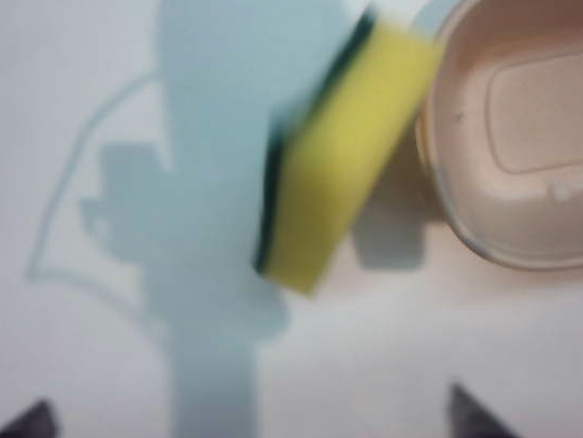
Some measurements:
Tell me the distance between the camera and the spot at pixel x=189, y=256. Report lengths in meters. Round it.
0.28m
For the log: distance between the spot at pixel x=189, y=256 and the spot at pixel x=352, y=28, in meters? Round it.
0.15m
Need depth of the spot at pixel x=281, y=83 from the camera. Report lengths in meters. Round it.
0.24m
How long would a straight line from the spot at pixel x=281, y=83 to the spot at pixel x=178, y=436 be, in meters? Round it.
0.22m
is the spot at pixel x=366, y=170 more distant from the lens than the spot at pixel x=379, y=192
no
The spot at pixel x=178, y=436 or the spot at pixel x=480, y=169, which one's closer?
the spot at pixel x=480, y=169
Tell me the distance from the viewpoint to the spot at pixel x=352, y=28. Report lengths in meters. Round it.
0.23m
